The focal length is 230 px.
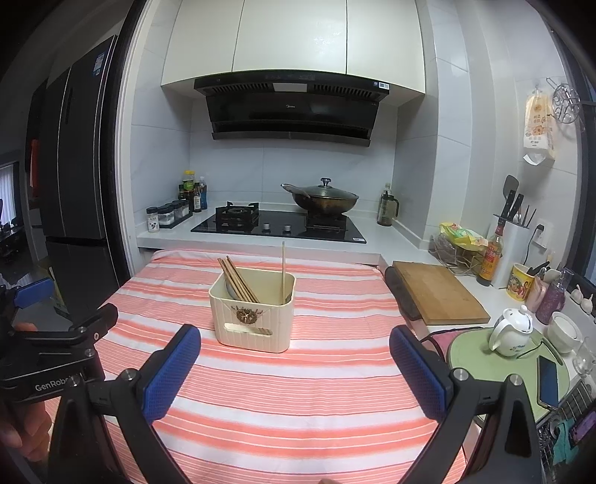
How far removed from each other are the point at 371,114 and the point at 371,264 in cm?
76.7

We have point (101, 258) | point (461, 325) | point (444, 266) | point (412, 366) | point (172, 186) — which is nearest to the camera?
point (412, 366)

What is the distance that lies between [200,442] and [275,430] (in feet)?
0.396

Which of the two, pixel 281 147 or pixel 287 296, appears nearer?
pixel 287 296

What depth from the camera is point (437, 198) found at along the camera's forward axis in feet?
2.639

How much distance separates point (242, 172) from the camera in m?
1.281

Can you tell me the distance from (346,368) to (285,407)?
5.78 inches

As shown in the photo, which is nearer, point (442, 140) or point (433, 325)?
point (433, 325)

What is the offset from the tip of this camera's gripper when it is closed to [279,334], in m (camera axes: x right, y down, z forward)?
(-0.030, 0.110, 0.289)

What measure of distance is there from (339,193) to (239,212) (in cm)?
48.5

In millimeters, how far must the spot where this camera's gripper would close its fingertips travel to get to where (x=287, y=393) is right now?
301

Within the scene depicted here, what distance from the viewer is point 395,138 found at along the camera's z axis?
114.5cm

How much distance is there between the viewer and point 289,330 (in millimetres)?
438

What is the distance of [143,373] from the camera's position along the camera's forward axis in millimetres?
68

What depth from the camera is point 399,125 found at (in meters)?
1.072

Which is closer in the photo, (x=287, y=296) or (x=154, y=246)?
(x=287, y=296)

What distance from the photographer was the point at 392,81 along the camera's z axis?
714mm

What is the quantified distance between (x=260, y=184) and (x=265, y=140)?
271 millimetres

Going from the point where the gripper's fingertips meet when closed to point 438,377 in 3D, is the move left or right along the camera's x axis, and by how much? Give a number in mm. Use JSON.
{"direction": "right", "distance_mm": 56}

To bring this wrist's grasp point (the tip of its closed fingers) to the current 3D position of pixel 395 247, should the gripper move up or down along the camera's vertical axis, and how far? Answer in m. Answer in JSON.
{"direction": "up", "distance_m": 0.076}

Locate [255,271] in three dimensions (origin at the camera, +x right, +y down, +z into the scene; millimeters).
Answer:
(-87, 32, 508)

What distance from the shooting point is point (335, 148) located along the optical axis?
120.1cm

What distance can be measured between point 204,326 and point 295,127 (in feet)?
3.449

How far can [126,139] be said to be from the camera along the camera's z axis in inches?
25.16

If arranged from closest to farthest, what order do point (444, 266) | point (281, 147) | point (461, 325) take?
point (461, 325), point (444, 266), point (281, 147)

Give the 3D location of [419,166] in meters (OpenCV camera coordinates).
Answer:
(0.586, -0.426, 0.897)

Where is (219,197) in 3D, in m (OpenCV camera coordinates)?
(-0.468, -0.373, 1.349)
